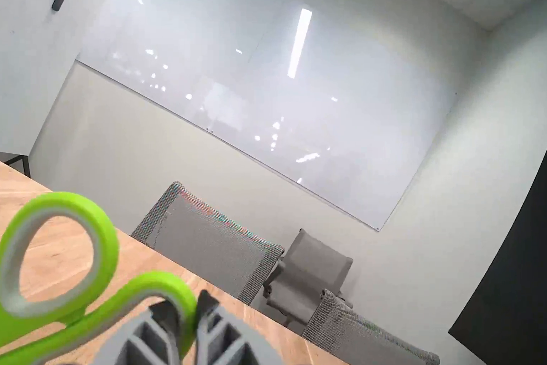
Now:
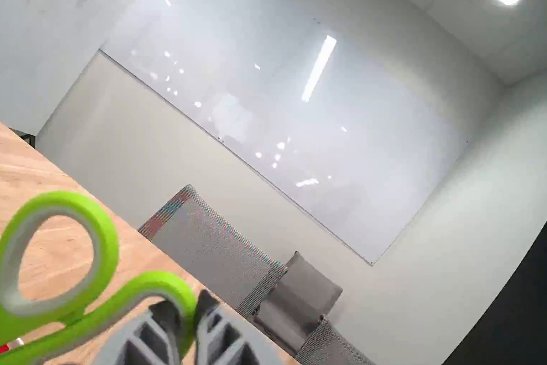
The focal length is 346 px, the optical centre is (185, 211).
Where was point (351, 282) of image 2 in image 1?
[360, 251]
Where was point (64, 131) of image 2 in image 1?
[54, 146]
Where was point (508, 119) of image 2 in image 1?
[493, 65]
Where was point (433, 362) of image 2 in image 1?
[447, 320]
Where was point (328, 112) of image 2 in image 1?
[312, 85]
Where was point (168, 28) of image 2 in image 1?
[141, 28]
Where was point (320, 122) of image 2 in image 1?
[305, 97]
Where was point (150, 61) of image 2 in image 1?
[128, 63]
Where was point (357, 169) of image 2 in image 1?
[349, 138]
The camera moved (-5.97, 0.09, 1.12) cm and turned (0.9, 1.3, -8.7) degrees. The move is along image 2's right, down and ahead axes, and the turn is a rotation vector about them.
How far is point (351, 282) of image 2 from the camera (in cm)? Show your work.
Match in image 1: (360, 251)
Lens distortion: small
Without the rotation = (360, 251) rotated by (-0.9, -1.3, 8.7) degrees = (342, 281)
Parallax in x = 342 - 351 = -9 px, too small to triangulate
Depth ≈ 248.4 cm
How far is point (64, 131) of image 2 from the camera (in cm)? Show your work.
Match in image 1: (54, 146)
Lens distortion: small
Without the rotation = (54, 146) rotated by (-0.9, -1.3, 8.7) degrees = (56, 131)
Parallax in x = 56 - 64 = -8 px, too small to triangulate
Depth ≈ 287.1 cm
